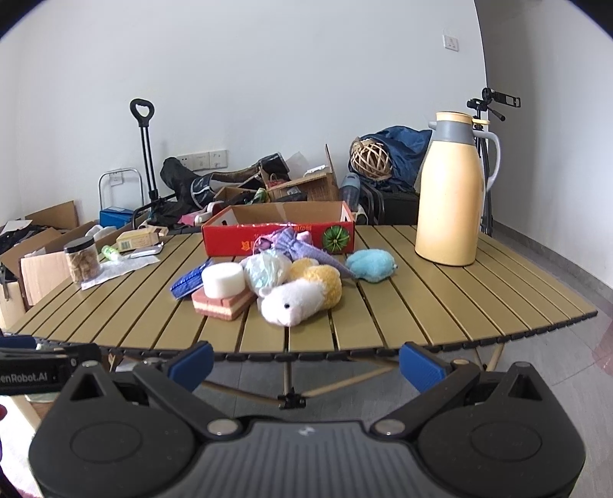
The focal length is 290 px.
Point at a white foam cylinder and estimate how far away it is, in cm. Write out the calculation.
Pixel: (223, 279)
Endpoints: (202, 284), (245, 277)
Size in pixels = √((245 − 202)² + (284 − 277)²) = 44 px
Real size ≈ 6.1 cm
Depth = focal length × real size ÷ size in pixels = 290 × 6.1 ÷ 44 = 40.2 cm
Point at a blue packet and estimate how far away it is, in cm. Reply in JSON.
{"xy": [190, 282], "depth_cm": 42.4}
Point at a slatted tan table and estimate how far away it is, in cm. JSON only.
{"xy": [440, 306], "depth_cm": 40.1}
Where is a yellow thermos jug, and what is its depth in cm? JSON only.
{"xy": [452, 191], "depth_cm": 47.8}
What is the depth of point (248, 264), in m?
0.39
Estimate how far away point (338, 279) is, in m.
0.39
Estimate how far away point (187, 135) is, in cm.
116.8
